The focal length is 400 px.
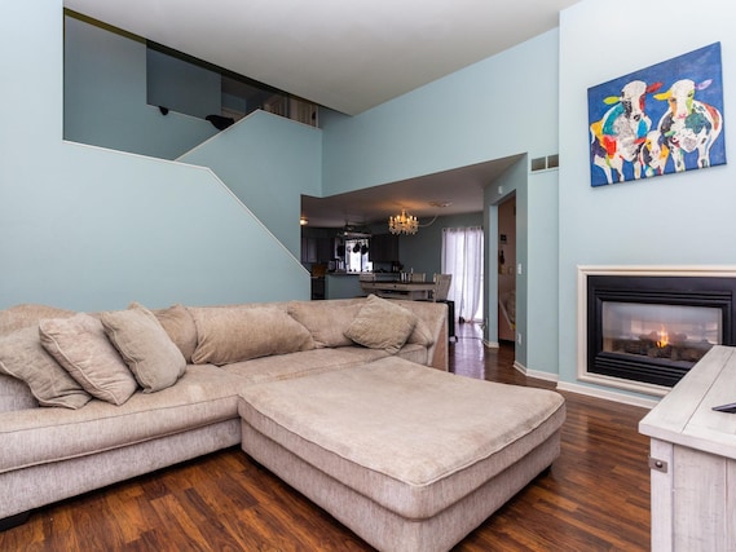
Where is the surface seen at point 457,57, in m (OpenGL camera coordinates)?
(0.99, 2.41, -4.40)

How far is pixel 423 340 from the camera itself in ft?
11.0

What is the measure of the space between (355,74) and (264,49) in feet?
3.59

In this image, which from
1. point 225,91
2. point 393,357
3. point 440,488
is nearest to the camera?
point 440,488

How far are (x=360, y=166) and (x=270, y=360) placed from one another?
4107 millimetres

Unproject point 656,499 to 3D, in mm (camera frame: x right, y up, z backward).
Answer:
(640, -496, -881)

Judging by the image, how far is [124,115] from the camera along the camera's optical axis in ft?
19.7

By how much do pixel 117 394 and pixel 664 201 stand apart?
12.3 ft

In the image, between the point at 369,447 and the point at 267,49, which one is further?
the point at 267,49

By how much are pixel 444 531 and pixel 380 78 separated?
4.87 meters

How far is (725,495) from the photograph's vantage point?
83cm

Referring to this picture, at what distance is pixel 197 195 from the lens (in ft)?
15.4

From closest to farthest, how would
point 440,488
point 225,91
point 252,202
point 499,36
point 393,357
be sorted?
point 440,488, point 393,357, point 499,36, point 252,202, point 225,91

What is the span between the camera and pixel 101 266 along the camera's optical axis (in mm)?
4054

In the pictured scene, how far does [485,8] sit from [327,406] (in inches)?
144

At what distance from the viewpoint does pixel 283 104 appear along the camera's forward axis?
7549mm

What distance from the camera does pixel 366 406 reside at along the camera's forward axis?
180cm

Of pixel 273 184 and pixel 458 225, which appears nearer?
pixel 273 184

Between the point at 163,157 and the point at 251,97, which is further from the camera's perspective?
the point at 251,97

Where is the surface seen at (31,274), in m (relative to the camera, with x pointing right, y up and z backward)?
(-3.08, 0.01, -3.69)

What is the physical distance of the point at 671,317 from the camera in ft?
9.98

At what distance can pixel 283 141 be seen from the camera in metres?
6.28

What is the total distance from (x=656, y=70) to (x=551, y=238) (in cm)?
153
